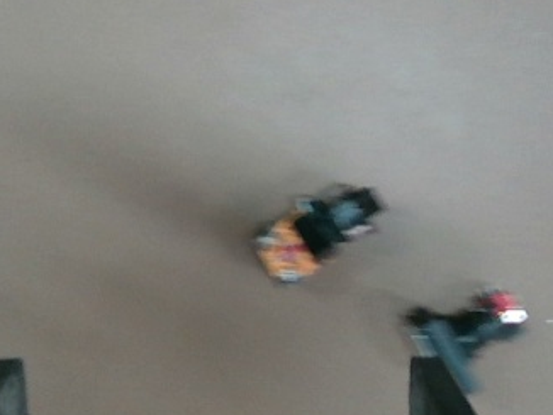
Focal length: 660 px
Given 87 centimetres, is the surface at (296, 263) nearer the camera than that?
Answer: yes
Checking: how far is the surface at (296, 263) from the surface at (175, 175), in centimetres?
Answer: 9.5 centimetres
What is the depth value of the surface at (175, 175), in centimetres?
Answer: 41.8 centimetres
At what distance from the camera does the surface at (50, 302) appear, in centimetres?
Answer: 43.3 centimetres
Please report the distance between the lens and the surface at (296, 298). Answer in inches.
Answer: 16.8 inches
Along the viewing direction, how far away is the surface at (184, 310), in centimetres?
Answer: 43.0 centimetres
